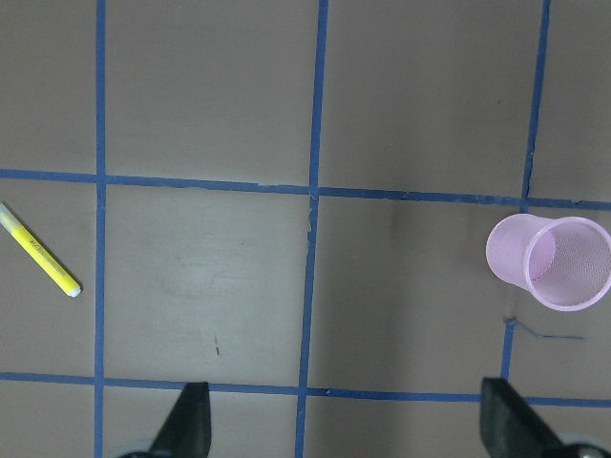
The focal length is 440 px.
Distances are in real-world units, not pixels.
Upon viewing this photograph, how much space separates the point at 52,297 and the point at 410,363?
425mm

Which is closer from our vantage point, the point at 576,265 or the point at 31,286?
the point at 576,265

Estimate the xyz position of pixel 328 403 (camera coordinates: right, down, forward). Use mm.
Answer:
(25, 207, 532)

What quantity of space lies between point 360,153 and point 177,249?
0.776ft

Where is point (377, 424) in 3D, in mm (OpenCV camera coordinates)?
(84, 234, 535)

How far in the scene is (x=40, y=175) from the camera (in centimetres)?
49.8

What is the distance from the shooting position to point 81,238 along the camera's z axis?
0.506m

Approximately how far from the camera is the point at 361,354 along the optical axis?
0.525 metres

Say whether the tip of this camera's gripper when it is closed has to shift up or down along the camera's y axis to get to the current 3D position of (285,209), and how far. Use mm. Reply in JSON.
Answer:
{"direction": "up", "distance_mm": 82}

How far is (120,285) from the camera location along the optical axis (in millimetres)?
513

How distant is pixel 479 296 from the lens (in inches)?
20.43

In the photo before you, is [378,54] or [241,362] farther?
[241,362]

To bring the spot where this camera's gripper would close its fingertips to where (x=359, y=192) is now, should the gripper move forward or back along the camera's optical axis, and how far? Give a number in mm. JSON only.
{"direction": "forward", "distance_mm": 344}

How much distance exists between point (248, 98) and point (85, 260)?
0.264 metres

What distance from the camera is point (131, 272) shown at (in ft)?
1.678

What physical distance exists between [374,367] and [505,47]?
393 millimetres

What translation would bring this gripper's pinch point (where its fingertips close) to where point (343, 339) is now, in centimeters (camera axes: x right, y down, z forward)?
(2.9, 7.1, 36.3)

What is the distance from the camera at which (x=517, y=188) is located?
505 millimetres

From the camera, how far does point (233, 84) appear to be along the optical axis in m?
0.489

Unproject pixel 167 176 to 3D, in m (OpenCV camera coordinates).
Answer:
(-0.159, -0.061, 0.500)

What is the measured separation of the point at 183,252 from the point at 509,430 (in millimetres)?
435

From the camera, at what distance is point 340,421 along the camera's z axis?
534 millimetres

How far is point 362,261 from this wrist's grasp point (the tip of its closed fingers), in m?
0.357

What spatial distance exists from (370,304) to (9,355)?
431 millimetres
